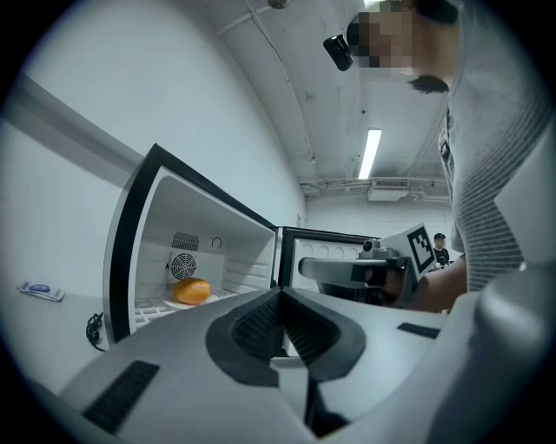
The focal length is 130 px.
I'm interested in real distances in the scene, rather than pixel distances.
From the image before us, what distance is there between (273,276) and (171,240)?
13.44 inches

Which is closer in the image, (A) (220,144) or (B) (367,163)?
(A) (220,144)

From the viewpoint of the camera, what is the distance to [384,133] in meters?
2.205

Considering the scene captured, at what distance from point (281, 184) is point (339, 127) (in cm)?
187.4

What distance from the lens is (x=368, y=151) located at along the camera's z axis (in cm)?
253.2

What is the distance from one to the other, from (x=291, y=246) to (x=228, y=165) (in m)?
1.087

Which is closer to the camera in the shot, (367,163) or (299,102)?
(299,102)

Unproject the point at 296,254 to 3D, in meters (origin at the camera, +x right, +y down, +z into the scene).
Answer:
(0.062, 0.113, 0.433)

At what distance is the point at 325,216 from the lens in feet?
16.180

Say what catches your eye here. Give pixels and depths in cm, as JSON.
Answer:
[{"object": "bun", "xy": [191, 291], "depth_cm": 25.1}]

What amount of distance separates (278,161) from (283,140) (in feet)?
2.569

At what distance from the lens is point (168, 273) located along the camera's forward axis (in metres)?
0.291

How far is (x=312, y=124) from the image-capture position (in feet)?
8.097

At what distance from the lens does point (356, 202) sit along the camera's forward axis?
4.577 meters

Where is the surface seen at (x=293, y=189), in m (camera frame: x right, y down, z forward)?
(0.407, -0.877, 3.531)

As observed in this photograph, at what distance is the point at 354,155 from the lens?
10.133 ft

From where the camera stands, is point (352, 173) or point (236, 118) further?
point (352, 173)

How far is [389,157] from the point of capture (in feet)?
9.196
